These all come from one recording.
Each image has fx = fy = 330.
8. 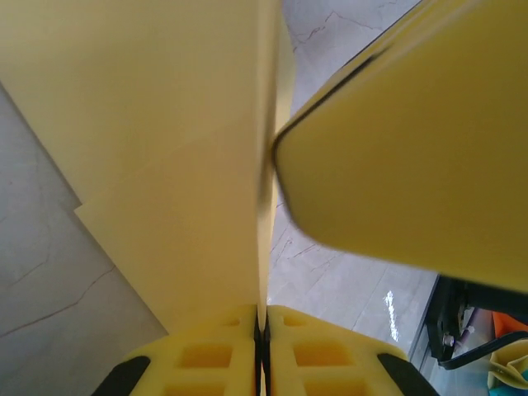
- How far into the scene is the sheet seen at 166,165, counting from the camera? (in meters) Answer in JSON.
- {"result_m": 0.087}
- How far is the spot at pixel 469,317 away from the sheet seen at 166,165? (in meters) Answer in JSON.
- {"result_m": 0.466}
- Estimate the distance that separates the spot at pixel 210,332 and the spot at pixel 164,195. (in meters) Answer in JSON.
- {"result_m": 0.037}
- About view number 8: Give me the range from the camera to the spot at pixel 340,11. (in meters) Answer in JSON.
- {"result_m": 0.159}
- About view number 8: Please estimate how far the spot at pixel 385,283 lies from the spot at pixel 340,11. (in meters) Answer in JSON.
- {"result_m": 0.164}
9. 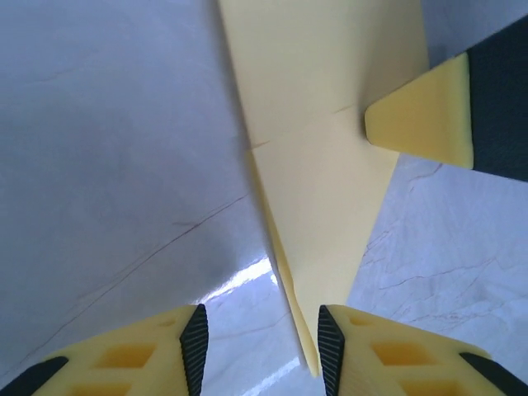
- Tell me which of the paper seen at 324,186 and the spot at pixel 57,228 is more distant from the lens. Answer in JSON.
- {"result": "paper seen at 324,186"}
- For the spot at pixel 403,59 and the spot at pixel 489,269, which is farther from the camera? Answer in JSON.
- {"result": "spot at pixel 489,269"}
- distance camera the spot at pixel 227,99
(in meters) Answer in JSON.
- {"result_m": 0.101}
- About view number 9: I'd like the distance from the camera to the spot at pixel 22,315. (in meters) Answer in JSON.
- {"result_m": 0.082}
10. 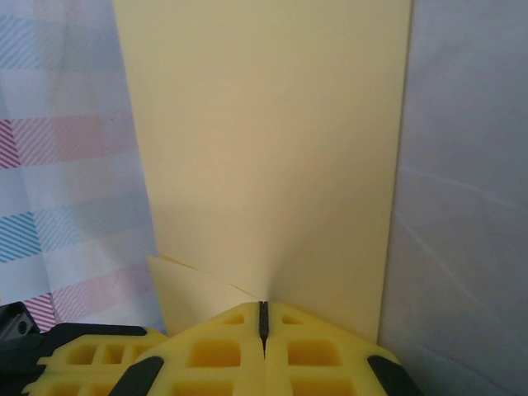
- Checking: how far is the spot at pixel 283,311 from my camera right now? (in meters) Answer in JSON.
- {"result_m": 0.083}
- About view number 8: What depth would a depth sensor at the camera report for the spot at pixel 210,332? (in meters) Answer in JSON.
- {"result_m": 0.071}
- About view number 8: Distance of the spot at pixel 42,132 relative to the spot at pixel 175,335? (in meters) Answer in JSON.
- {"result_m": 0.051}
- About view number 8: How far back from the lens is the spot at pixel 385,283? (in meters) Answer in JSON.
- {"result_m": 0.214}
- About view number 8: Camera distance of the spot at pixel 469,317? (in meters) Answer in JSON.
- {"result_m": 0.410}
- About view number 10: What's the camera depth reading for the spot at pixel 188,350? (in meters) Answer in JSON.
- {"result_m": 0.066}
